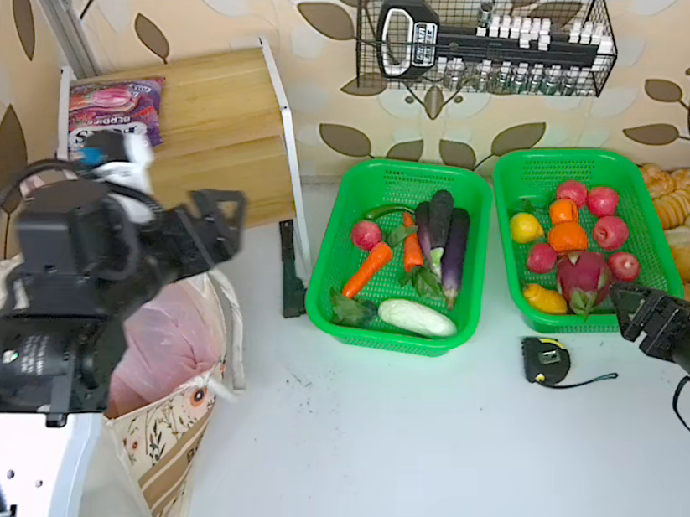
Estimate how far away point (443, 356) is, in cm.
97.7
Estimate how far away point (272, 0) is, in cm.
97.1
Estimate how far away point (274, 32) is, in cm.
101.5
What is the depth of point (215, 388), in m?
0.69
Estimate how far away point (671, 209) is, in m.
1.11
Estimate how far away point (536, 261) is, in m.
1.04
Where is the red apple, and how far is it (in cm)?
(611, 233), 107.1 cm
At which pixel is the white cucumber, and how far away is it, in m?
(405, 312), 0.979 m
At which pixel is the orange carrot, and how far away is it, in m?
(381, 255), 1.065 m
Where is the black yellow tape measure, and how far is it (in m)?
(544, 359), 0.948 m
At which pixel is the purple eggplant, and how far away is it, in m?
(442, 227), 1.070 m
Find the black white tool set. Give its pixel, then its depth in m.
(410, 40), 0.849 m
